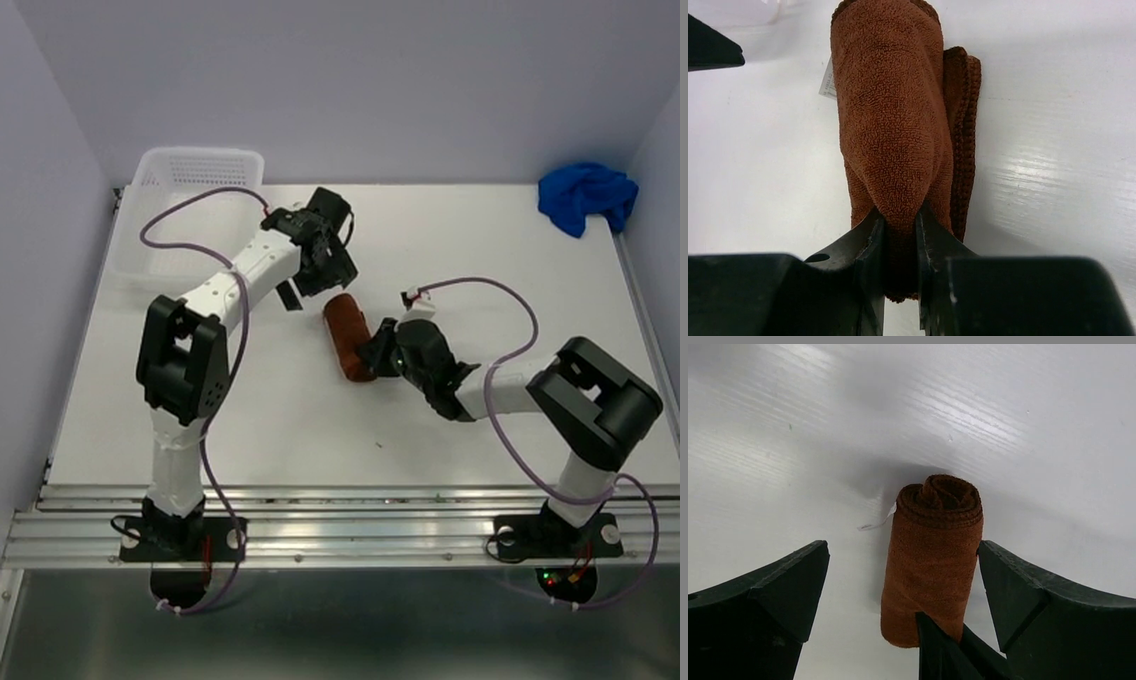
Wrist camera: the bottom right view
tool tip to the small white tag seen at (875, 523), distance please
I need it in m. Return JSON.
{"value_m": 0.099}

